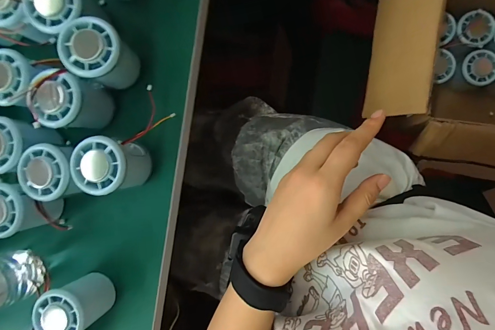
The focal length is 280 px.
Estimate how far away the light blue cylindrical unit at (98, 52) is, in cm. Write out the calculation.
Edge pixels: (58, 54), (137, 55)
Physical size ≈ 8.3 cm
Size in the image = sqrt((137 - 58)^2 + (55 - 54)^2) = 79 px
Distance = focal length * physical size / size in the image = 280 * 8.3 / 79 = 29.4 cm
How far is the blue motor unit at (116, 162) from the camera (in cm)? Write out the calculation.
Edge pixels: (69, 165), (152, 165)
Physical size ≈ 8.7 cm
Size in the image = 152 - 69 = 83 px
Distance = focal length * physical size / size in the image = 280 * 8.7 / 83 = 29.3 cm
